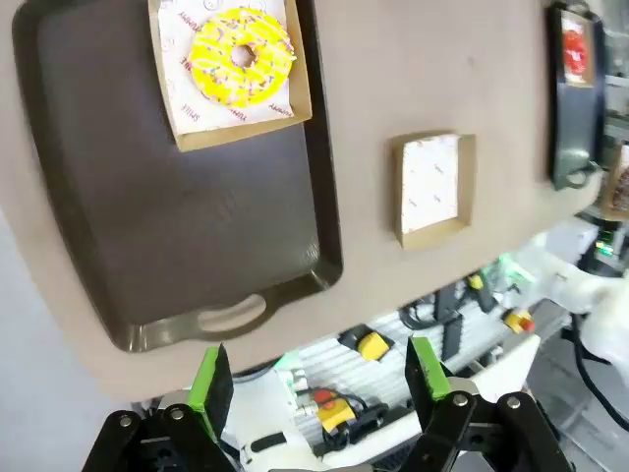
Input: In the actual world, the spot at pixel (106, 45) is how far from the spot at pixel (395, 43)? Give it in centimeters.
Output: 31.5 centimeters.
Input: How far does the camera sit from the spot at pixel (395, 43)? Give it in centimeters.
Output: 37.0 centimeters.
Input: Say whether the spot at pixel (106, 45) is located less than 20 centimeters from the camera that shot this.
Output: No.
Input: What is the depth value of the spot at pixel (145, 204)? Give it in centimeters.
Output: 32.8 centimeters.
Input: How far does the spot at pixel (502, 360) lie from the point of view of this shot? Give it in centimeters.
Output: 105.1 centimeters.
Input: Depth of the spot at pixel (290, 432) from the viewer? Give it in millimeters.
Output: 537 millimeters.
